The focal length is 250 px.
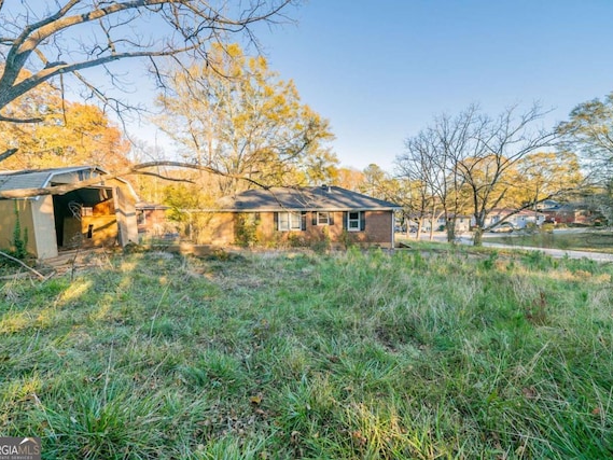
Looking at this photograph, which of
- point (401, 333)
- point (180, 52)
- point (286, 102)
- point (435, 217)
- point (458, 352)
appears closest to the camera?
point (458, 352)

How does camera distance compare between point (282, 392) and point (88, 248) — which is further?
point (88, 248)

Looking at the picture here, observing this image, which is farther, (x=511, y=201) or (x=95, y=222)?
(x=511, y=201)

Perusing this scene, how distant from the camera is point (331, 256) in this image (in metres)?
9.91

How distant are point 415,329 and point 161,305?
4213 mm

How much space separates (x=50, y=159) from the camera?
782 inches

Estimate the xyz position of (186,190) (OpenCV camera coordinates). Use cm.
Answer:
(-664, -225, 1449)

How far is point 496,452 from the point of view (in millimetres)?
1631

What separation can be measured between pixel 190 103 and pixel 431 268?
66.0 feet

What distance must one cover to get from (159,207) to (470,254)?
25.7 meters

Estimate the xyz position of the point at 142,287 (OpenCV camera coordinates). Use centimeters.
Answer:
(-360, 126, 578)

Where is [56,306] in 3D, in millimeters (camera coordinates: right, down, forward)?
(-4158, 1272, 4423)

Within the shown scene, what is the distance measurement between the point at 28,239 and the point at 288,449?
39.2 ft

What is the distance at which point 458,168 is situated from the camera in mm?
19298

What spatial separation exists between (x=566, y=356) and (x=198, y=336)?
4.30m

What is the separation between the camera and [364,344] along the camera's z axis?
310 centimetres

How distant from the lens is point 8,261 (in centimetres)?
810

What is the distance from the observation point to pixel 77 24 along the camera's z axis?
416cm

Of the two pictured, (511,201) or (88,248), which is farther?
(511,201)

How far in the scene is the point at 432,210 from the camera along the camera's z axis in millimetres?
25540

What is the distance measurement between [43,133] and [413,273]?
24.3 meters

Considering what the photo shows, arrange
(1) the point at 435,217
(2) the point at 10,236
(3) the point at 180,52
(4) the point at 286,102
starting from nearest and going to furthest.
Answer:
(3) the point at 180,52, (2) the point at 10,236, (4) the point at 286,102, (1) the point at 435,217

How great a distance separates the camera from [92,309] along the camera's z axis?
4276mm
